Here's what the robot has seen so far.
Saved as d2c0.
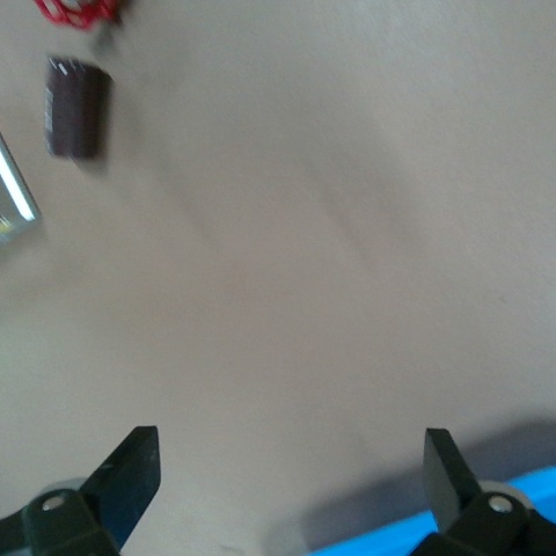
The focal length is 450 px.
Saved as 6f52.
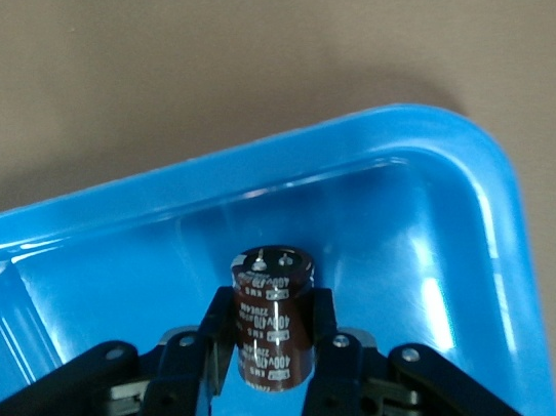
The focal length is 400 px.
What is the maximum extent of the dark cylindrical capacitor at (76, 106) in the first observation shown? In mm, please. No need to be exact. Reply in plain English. The estimate for the length of the dark cylindrical capacitor at (76, 106) in the first observation shown is 62 millimeters.
